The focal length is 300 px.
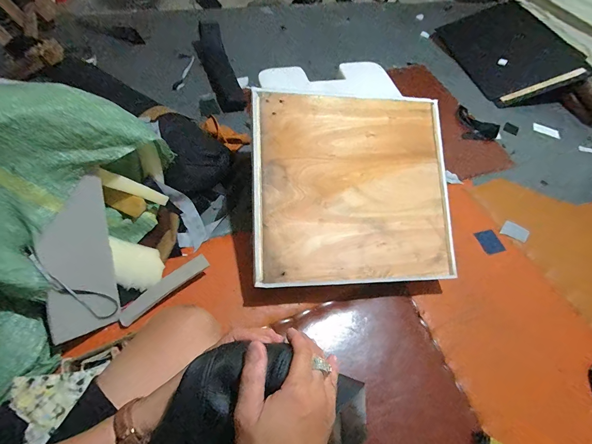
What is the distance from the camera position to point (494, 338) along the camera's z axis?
0.843 meters

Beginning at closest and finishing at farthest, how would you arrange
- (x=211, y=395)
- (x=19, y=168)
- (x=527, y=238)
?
(x=211, y=395)
(x=19, y=168)
(x=527, y=238)

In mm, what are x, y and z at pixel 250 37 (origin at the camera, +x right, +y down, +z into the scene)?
(-237, -965, 1578)

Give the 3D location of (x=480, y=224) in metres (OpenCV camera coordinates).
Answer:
(0.632, 0.010, 1.031)

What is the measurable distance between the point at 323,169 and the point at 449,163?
61.8 centimetres

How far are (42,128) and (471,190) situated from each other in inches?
48.70

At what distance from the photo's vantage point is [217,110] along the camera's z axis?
3.973 ft

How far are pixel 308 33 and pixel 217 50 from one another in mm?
666

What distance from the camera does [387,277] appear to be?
0.785 meters

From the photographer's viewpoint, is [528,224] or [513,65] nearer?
[528,224]

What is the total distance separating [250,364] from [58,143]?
58.8 cm

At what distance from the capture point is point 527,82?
147.7cm

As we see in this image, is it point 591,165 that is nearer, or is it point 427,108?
point 427,108

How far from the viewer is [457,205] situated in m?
1.050

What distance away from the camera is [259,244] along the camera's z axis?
740 millimetres

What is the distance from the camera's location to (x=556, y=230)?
3.388 feet

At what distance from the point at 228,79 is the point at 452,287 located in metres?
1.140

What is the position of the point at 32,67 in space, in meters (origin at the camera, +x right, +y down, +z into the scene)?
(-1.084, -0.634, 1.238)

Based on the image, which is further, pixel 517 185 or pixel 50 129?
pixel 517 185

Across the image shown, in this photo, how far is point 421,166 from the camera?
2.762 ft

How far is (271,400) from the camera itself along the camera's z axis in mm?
287

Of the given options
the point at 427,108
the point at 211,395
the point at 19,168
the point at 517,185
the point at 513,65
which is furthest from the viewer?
the point at 513,65

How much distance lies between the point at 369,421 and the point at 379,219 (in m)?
0.479
